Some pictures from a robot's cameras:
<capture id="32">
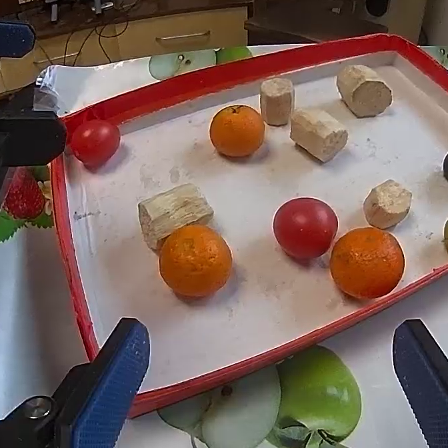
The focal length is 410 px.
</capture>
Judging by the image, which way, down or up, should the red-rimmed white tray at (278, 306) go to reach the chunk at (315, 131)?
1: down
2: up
2
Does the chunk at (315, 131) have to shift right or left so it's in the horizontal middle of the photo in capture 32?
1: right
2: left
2
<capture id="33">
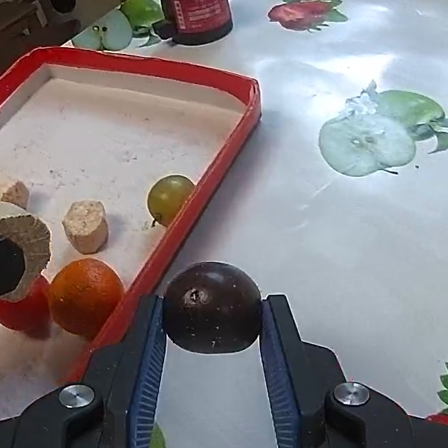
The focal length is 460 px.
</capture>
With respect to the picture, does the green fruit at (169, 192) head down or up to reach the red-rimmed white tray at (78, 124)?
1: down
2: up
2
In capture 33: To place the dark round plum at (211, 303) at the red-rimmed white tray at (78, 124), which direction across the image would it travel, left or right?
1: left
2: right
1
